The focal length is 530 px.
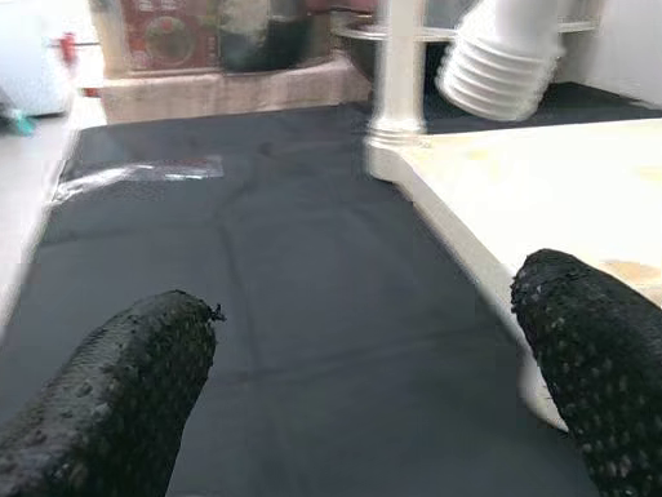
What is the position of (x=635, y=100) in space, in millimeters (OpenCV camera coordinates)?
(472, -230, 809)

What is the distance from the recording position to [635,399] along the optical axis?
0.217 feet

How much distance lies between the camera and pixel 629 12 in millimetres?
817

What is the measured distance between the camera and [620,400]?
6.9cm

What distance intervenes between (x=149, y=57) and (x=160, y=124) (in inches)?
13.87

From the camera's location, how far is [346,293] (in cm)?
36.1

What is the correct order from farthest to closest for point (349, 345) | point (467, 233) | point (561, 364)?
point (467, 233) > point (349, 345) > point (561, 364)

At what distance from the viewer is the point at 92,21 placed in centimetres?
100.3

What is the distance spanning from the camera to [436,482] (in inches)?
9.08

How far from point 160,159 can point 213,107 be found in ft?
1.596

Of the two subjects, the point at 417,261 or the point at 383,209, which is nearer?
the point at 417,261

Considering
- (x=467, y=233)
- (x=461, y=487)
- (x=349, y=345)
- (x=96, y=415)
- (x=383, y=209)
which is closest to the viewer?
(x=96, y=415)

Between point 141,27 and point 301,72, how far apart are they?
31.3 centimetres

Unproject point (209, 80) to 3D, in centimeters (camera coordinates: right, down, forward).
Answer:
(-23.6, -32.7, 103.2)

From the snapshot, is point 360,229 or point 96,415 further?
point 360,229

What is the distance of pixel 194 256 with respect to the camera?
1.343 feet

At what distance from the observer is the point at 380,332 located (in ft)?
1.063

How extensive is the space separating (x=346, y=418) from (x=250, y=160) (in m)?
0.384

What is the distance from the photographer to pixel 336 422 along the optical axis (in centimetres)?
26.2

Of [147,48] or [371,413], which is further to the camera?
[147,48]

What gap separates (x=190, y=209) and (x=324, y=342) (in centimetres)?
22.6

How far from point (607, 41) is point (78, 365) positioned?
0.989 metres

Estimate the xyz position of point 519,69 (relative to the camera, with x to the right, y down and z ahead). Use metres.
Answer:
(0.084, -0.080, 0.234)
